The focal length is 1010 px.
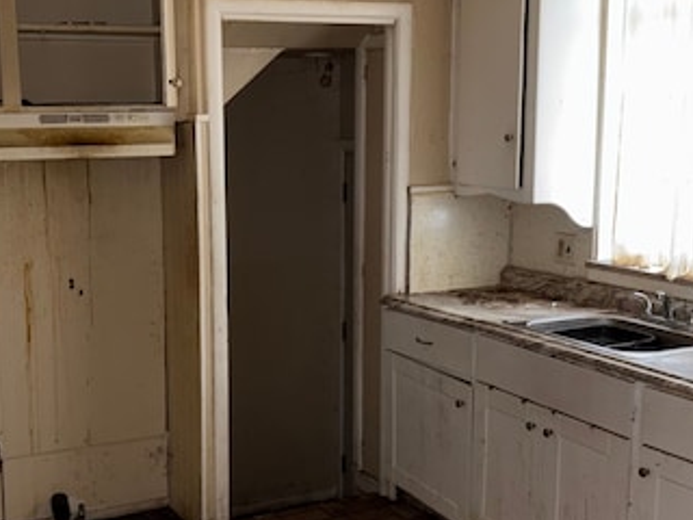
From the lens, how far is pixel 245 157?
5076 mm

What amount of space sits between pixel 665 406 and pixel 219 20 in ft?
6.63

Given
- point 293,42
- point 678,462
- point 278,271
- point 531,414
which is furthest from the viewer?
point 278,271

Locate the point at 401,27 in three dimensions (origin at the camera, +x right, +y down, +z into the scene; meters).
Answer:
(0.21, -0.92, 4.05)

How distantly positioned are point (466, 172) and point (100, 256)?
1.51m

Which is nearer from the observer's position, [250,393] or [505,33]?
[505,33]

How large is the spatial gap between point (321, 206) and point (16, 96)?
205 centimetres

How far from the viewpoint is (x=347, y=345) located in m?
4.82

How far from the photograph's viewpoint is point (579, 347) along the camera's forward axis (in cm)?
329

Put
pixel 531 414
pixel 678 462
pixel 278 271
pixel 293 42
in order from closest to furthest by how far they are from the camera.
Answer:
1. pixel 678 462
2. pixel 531 414
3. pixel 293 42
4. pixel 278 271

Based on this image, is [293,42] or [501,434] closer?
[501,434]

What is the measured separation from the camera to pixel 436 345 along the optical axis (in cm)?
388

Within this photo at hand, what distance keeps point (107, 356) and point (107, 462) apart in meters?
0.44

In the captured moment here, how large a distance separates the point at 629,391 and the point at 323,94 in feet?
7.98

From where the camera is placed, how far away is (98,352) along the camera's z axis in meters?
3.92

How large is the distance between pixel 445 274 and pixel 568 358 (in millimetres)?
1148

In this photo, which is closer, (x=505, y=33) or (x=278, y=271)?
(x=505, y=33)

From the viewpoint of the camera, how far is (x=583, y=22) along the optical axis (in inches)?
152

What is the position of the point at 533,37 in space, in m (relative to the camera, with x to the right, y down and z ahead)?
(0.68, -0.81, 3.79)

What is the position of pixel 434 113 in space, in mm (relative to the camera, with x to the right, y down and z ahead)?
(356, -599, 4207)

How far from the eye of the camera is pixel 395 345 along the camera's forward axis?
4.14m

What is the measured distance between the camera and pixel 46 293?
379 centimetres

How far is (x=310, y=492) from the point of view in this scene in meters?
5.29
